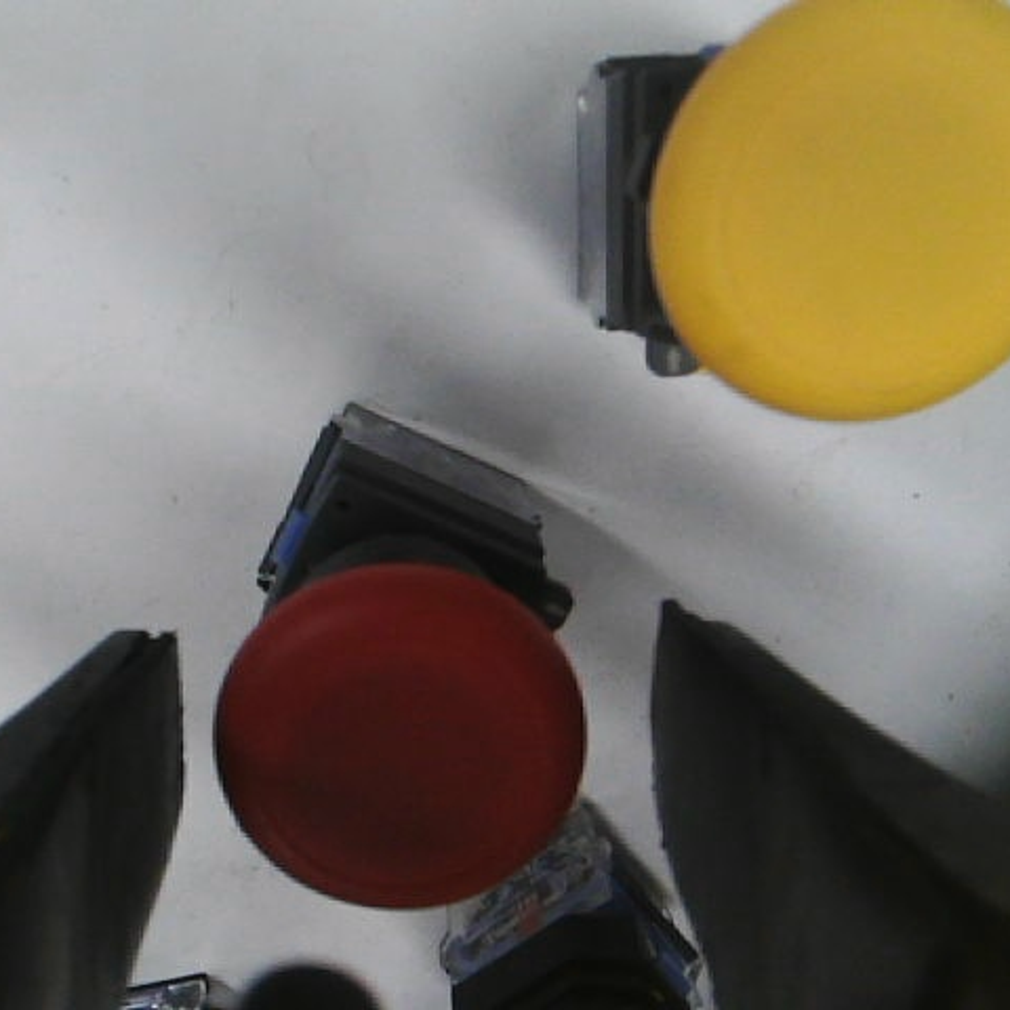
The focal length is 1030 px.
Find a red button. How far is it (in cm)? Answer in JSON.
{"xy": [400, 720], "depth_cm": 10.3}
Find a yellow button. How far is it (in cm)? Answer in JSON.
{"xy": [867, 198], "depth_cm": 9.0}
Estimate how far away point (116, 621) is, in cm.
18.2
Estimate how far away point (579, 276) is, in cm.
16.7
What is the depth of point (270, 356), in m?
0.170
